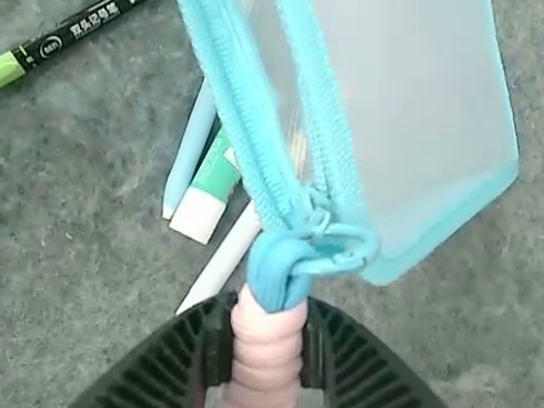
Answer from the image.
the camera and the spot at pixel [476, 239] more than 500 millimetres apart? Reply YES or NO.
NO.
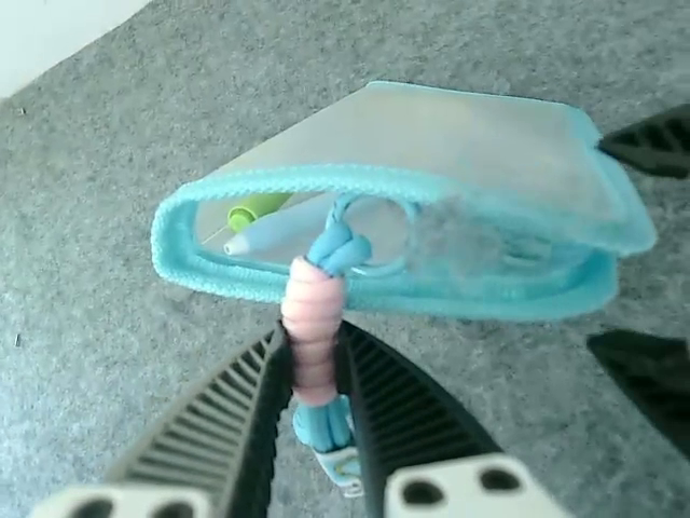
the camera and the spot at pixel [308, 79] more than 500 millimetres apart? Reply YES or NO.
NO.
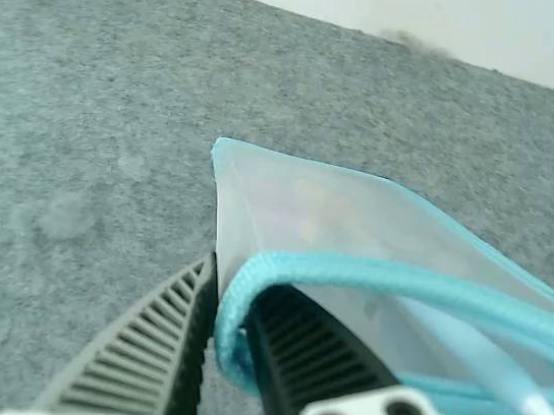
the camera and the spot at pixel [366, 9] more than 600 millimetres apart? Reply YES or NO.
NO.
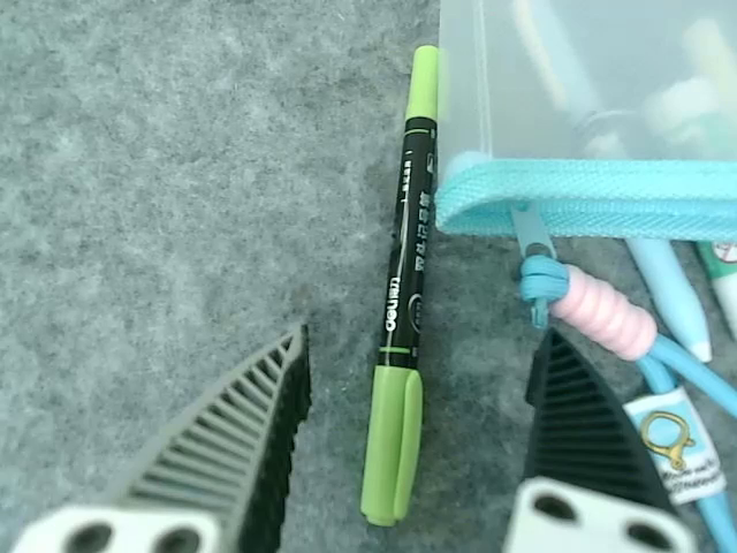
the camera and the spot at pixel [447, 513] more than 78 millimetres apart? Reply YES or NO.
YES.
